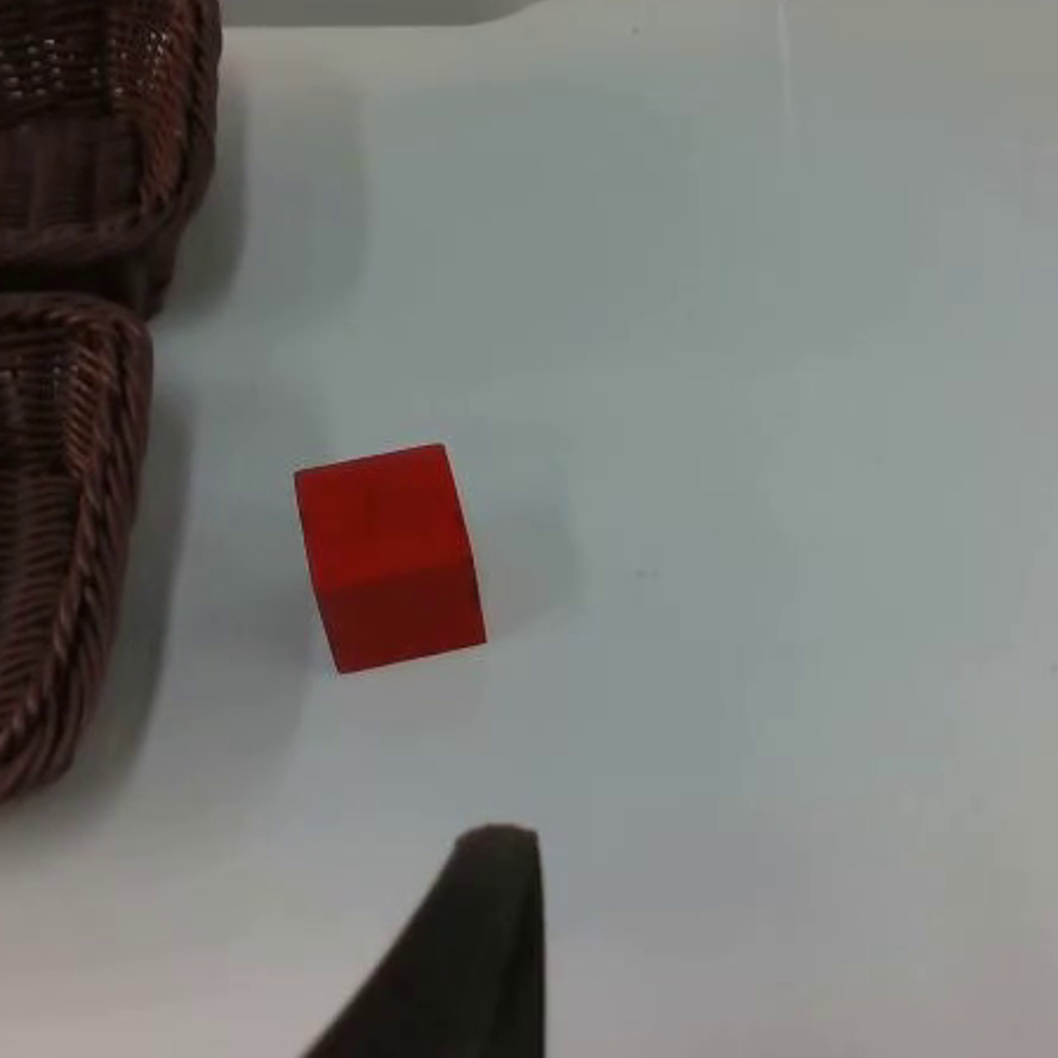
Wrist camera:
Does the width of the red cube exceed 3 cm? yep
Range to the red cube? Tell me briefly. Its depth is about 44 cm.
